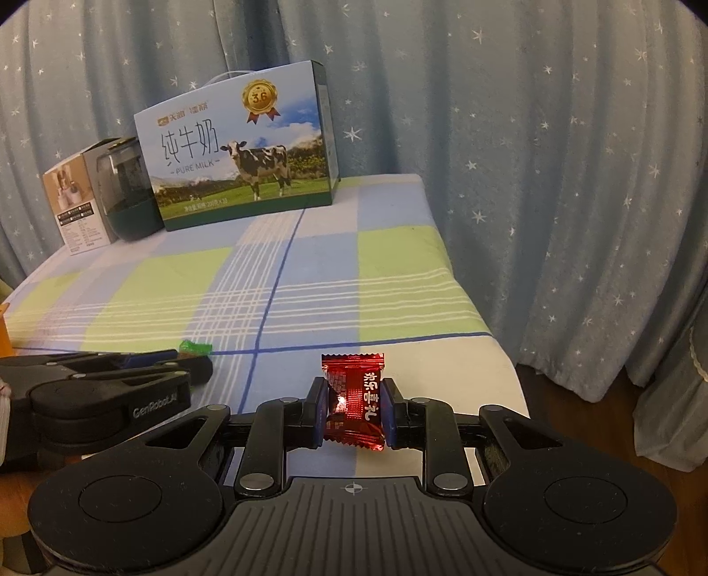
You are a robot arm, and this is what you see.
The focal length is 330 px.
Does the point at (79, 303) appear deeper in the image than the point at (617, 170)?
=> no
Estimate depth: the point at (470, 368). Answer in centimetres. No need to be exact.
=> 20 cm
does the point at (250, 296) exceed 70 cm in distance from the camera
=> no
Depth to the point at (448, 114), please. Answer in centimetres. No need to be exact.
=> 52 cm
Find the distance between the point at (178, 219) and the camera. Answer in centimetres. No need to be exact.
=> 44 cm
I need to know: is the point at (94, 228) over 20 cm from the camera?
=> yes
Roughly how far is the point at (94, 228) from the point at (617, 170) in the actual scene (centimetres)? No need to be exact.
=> 110 cm
